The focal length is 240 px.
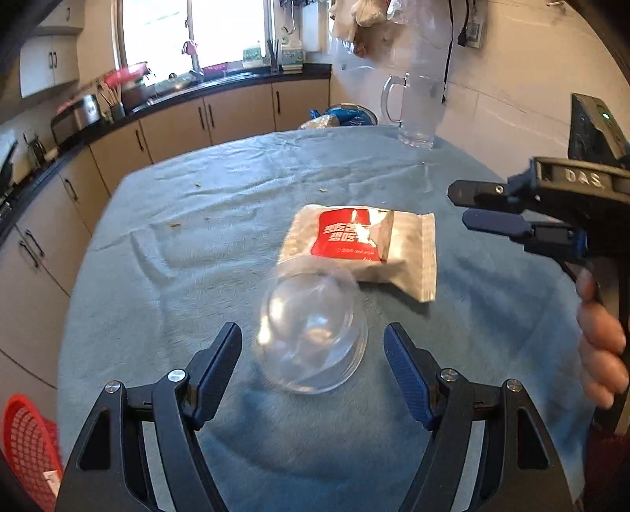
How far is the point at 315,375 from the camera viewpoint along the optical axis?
0.135 metres

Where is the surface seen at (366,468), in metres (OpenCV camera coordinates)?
(0.030, 0.115, 0.097)

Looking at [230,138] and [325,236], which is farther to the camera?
[230,138]

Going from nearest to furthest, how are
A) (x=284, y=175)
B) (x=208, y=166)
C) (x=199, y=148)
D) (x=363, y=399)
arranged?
(x=363, y=399) → (x=284, y=175) → (x=208, y=166) → (x=199, y=148)

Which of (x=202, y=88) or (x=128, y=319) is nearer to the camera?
(x=128, y=319)

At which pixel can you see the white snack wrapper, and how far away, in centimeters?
[362,246], 16.5 centimeters

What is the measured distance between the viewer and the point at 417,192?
11.12 inches

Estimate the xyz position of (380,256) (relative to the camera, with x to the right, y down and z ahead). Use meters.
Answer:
(0.046, -0.004, 0.159)

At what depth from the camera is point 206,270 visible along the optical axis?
194 mm

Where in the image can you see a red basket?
(28, 445)

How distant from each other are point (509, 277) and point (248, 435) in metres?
0.266

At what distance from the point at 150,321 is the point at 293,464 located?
5.81 inches

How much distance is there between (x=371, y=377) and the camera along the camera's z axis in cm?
13.6

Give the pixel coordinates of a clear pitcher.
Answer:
(417,110)

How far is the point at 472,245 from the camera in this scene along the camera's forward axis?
0.715 feet

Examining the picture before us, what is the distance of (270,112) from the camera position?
3.680 feet

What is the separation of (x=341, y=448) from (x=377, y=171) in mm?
320

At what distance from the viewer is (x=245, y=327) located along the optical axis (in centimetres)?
16.0

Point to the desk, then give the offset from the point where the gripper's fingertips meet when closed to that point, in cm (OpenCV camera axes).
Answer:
(177,276), offset (-11.9, -2.3, 5.8)

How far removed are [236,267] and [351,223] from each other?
0.101 metres

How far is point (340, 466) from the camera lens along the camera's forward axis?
0.323 feet
